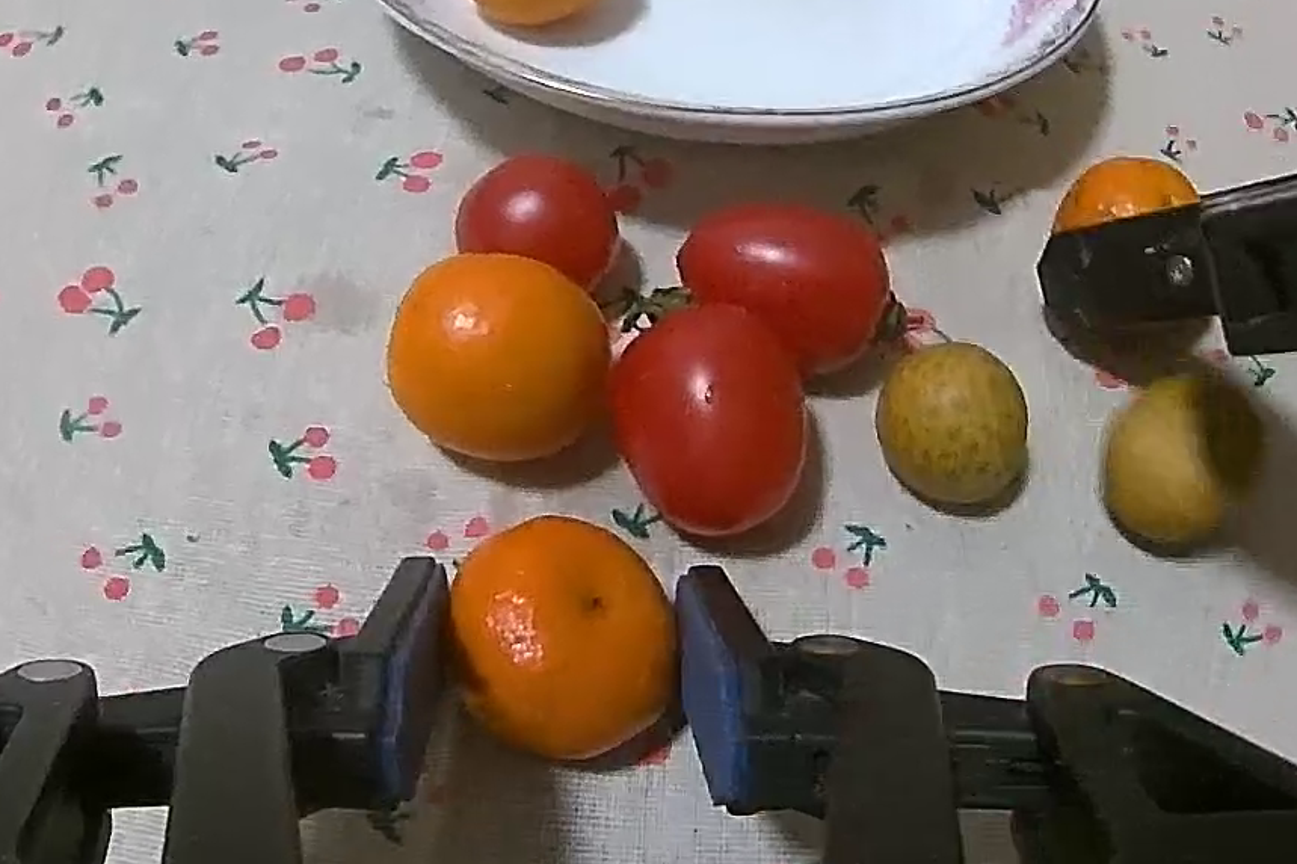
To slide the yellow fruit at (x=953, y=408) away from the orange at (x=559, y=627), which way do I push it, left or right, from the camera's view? right
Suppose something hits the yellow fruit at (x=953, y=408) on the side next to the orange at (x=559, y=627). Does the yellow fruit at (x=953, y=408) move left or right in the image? right
